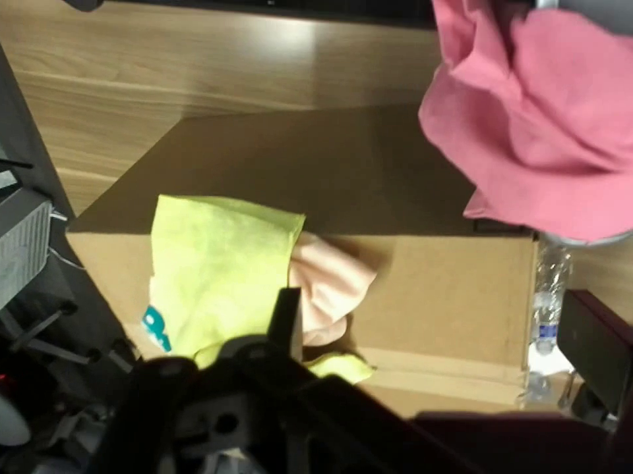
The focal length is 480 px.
Query: Could you work out the distance between the towel at pixel (217, 270) and the surface at (611, 400)?
1: 10 centimeters
2: 18 centimeters
3: 34 centimeters
Result: 3
Query: Is it the towel at pixel (217, 270) or the surface at (124, 107) that's farther from the camera?
1: the surface at (124, 107)
2: the towel at pixel (217, 270)
Result: 1
Query: Kindly provide the distance between the surface at (107, 87) and the surface at (275, 154).
1: 13 centimeters
2: 20 centimeters
3: 31 centimeters
Result: 3
